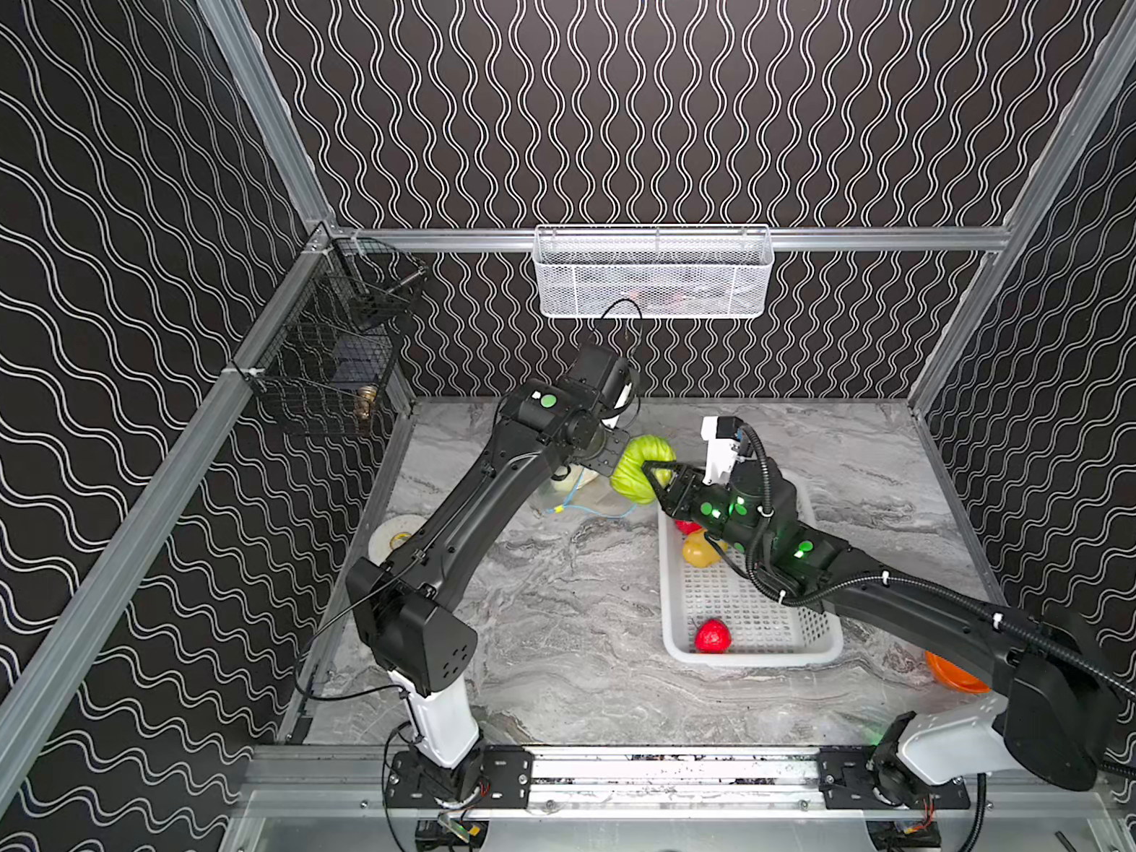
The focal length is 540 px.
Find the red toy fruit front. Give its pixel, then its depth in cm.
(712, 636), 82.9 cm
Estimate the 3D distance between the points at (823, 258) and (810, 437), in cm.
36.9
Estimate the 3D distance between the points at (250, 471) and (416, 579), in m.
0.49
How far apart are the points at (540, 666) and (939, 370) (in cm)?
101.2
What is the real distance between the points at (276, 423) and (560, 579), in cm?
49.9
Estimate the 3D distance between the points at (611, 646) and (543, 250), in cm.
68.5
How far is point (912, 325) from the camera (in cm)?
111.1
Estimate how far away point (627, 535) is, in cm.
101.3
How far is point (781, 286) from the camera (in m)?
1.06
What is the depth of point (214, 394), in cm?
68.6
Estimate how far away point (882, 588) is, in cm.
52.7
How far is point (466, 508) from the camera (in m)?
0.48
